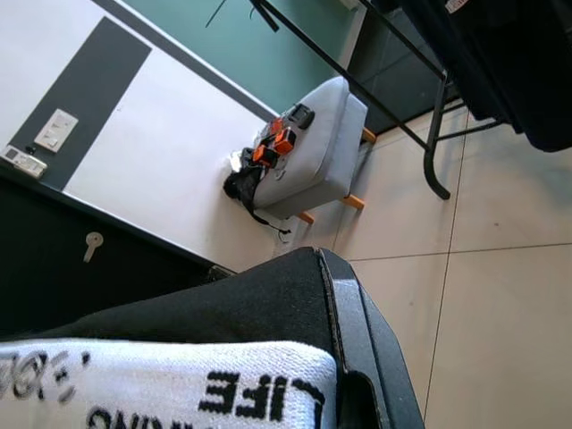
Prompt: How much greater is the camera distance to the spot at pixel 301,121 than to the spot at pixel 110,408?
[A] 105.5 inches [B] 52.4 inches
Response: [B] 52.4 inches

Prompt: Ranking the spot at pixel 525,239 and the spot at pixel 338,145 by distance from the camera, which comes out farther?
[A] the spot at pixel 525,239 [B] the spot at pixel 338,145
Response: [B] the spot at pixel 338,145

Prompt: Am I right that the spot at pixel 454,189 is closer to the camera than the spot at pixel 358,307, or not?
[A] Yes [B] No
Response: [B] No

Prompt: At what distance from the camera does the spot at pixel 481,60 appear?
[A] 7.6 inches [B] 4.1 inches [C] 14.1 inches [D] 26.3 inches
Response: [D] 26.3 inches

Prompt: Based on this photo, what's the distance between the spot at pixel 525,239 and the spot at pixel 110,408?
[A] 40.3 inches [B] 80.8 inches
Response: [A] 40.3 inches

